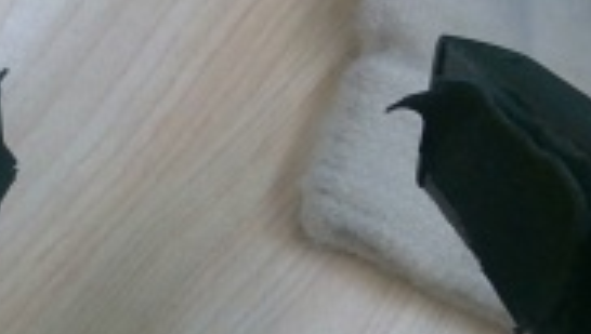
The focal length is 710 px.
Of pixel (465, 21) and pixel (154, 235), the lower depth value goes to pixel (154, 235).
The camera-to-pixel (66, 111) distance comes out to 17.5 cm.
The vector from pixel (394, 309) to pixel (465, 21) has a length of 8.9 cm.
